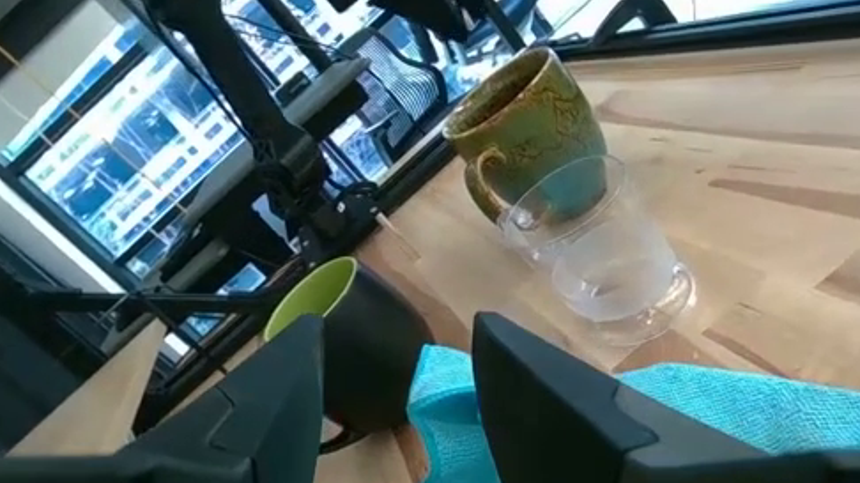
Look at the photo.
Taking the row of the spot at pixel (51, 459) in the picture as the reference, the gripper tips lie above it.
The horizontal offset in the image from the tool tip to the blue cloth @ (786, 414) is 15 cm to the right.
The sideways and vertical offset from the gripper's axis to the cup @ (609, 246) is 13 cm to the right and 6 cm down.
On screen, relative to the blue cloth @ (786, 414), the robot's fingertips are higher.
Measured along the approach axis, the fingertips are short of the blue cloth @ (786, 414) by 8 cm.
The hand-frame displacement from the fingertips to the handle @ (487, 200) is 9 cm to the right, 6 cm down and 30 cm forward.
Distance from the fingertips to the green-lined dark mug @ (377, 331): 27 cm.
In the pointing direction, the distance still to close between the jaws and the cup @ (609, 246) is 19 cm.
